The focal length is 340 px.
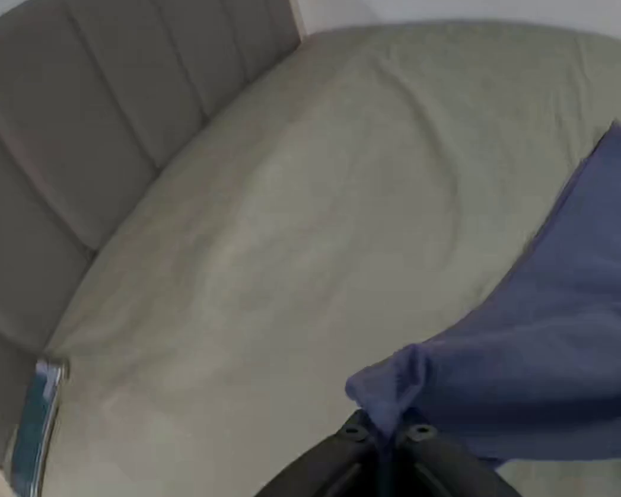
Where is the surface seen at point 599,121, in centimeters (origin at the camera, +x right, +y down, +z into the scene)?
(34.8, -17.1, 29.4)

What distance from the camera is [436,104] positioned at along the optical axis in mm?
392

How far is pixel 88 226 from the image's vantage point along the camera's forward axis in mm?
414

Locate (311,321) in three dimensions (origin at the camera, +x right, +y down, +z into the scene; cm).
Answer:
(0.0, 5.3, 24.3)

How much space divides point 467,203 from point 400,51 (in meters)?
0.45

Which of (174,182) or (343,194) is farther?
(174,182)

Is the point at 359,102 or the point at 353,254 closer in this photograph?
the point at 353,254

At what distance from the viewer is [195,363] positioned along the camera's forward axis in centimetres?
24.9

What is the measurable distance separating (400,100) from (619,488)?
0.47 m

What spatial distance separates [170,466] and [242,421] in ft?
0.23

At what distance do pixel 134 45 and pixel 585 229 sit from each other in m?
0.62

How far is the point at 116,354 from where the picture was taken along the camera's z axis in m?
0.28

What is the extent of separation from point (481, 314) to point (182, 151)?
0.50 meters

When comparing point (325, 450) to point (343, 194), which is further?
point (343, 194)

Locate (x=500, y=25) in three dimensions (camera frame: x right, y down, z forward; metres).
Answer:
(0.417, -0.555, 0.610)

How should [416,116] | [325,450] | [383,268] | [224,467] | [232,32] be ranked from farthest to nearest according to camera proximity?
[232,32], [416,116], [383,268], [224,467], [325,450]

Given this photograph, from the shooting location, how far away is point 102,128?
0.41 metres

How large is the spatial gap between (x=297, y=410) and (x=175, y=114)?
516 mm

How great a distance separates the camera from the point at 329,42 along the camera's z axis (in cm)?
72.3

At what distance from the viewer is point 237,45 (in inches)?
24.88

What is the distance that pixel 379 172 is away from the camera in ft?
1.07

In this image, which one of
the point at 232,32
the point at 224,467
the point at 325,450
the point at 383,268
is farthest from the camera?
the point at 232,32

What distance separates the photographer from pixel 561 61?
0.42m
